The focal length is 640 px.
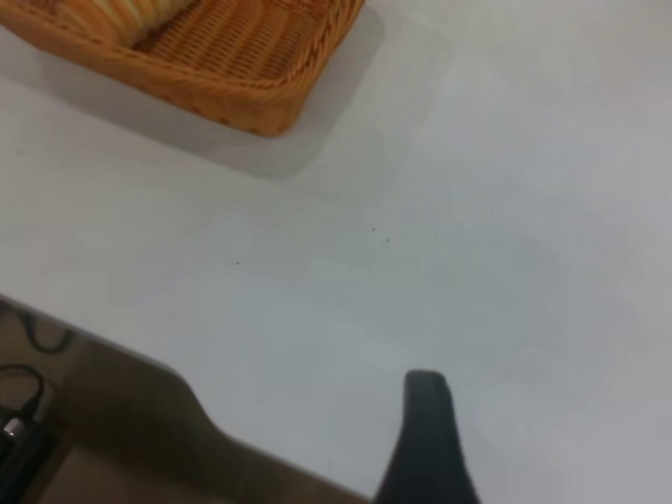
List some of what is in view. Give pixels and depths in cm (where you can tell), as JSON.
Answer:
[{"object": "basket", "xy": [242, 99], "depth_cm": 40.8}, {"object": "black cable", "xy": [24, 411]}]

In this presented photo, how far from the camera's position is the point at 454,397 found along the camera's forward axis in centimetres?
42.4

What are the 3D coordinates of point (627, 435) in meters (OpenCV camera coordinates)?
(0.193, 0.116, 0.420)

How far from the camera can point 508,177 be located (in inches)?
19.71

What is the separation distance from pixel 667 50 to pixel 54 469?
1181mm

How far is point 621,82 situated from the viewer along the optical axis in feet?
1.796

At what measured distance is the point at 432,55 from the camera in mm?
549

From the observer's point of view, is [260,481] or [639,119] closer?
[639,119]

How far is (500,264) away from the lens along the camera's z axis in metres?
0.468

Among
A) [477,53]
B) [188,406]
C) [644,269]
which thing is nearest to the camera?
[188,406]

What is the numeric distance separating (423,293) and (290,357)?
0.345 feet

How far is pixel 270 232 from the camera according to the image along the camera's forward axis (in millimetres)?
468

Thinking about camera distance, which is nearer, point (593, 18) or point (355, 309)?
point (355, 309)

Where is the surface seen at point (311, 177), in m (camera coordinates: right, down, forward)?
(-0.015, -0.061, 0.490)

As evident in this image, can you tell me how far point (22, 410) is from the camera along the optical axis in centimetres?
122.5

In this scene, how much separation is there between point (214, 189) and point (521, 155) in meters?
0.242

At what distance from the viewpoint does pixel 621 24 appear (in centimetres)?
57.6

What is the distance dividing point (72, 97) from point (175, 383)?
24.9 cm
